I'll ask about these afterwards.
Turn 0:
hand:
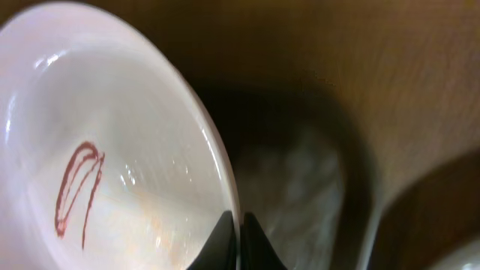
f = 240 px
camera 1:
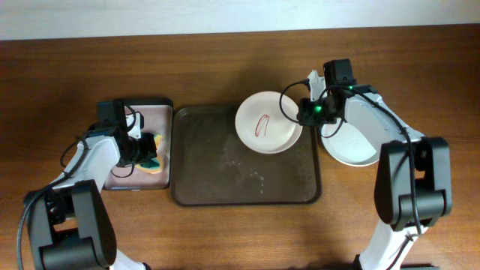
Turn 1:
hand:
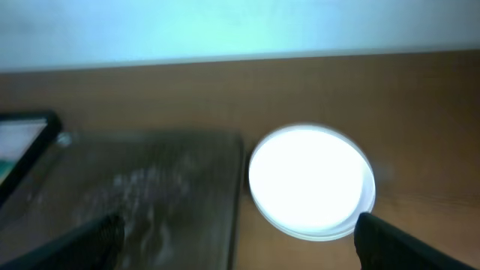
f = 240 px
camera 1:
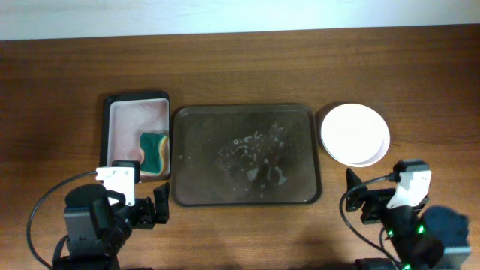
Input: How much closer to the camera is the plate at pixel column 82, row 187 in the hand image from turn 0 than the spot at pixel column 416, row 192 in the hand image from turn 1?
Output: 23.0 cm
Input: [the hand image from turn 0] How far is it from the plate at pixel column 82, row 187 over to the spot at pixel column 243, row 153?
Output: 9.5 cm
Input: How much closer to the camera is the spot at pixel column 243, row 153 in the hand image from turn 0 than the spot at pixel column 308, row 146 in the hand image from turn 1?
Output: 29.3 cm
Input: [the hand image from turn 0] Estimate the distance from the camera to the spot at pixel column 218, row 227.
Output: 7.8 cm
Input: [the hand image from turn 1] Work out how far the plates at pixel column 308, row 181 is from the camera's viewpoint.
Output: 39.2 cm
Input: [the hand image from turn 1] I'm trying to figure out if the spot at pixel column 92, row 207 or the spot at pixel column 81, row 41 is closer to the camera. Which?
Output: the spot at pixel column 92, row 207
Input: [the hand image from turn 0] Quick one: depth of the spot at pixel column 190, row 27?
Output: 14.3 cm
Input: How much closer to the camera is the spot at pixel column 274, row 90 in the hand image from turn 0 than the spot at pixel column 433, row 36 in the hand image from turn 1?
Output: 46.1 cm
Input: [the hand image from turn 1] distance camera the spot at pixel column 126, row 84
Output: 65.8 cm
